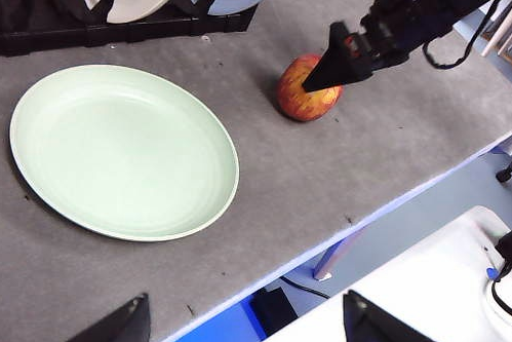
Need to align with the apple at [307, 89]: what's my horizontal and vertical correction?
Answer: Right: 6.8cm; up: 1.7cm.
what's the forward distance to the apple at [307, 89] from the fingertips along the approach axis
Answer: 43.0cm.
